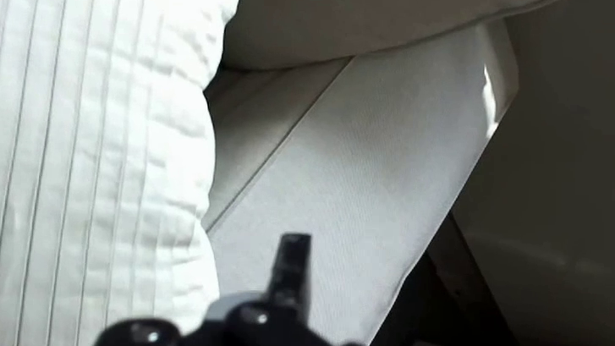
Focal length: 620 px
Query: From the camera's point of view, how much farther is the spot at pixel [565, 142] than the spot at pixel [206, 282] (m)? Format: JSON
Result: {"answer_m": 0.515}
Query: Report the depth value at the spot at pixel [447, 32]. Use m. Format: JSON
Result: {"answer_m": 0.529}
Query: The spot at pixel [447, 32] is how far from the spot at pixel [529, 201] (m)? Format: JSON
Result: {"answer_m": 0.577}
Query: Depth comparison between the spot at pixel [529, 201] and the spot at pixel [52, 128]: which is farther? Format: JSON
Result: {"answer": "spot at pixel [529, 201]"}
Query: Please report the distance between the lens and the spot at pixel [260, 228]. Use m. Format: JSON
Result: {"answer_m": 0.517}
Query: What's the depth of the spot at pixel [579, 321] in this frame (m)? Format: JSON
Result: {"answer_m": 1.168}
